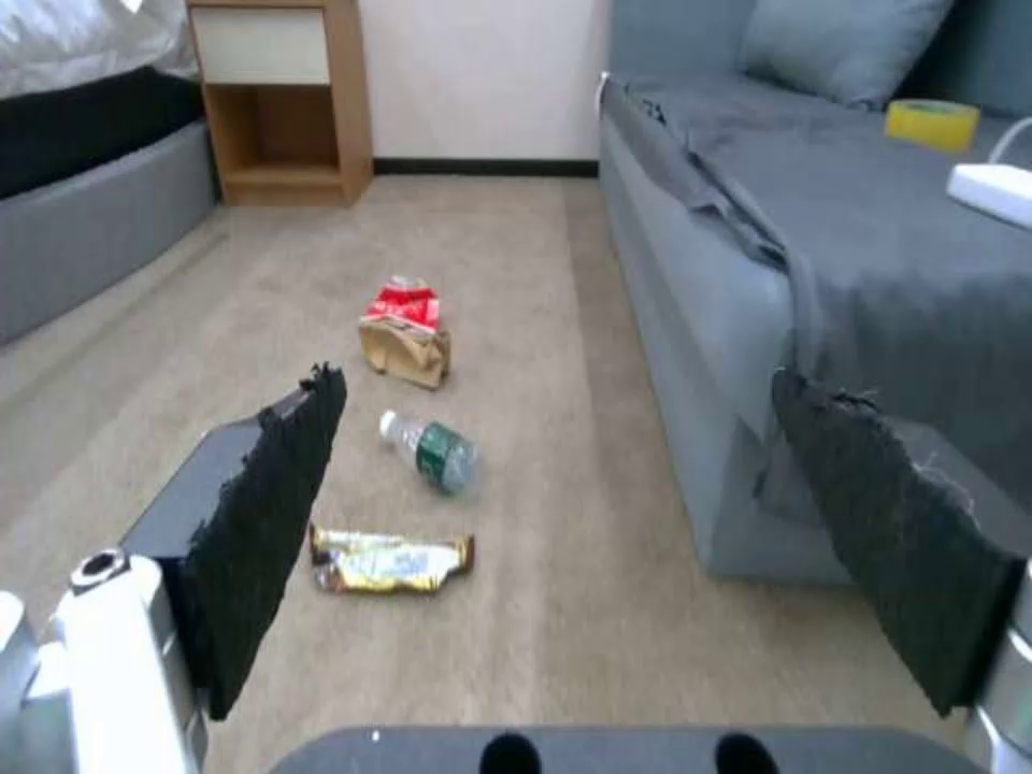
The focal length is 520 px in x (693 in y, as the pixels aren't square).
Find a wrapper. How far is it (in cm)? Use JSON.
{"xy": [393, 560], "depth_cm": 63.9}
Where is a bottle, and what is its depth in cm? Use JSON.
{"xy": [432, 449], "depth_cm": 72.1}
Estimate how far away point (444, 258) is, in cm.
135.2
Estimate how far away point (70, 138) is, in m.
1.127
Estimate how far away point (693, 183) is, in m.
0.669
